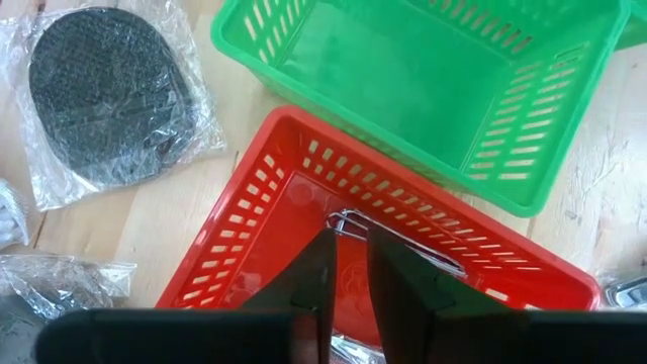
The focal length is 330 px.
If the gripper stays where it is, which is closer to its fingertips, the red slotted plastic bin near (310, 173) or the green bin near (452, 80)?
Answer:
the red slotted plastic bin
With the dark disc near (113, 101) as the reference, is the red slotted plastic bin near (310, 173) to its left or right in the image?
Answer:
right
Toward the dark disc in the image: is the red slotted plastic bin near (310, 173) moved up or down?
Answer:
up
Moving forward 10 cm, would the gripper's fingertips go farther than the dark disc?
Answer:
yes
